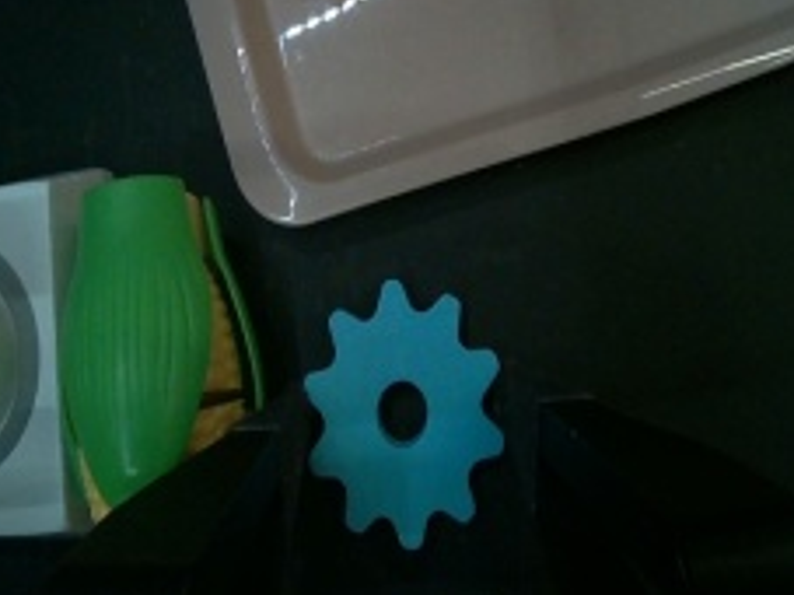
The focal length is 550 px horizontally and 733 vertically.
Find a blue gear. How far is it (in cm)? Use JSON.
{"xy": [407, 484], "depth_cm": 14.3}
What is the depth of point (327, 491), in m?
0.149
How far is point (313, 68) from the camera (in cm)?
14.8
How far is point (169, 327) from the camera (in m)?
0.116
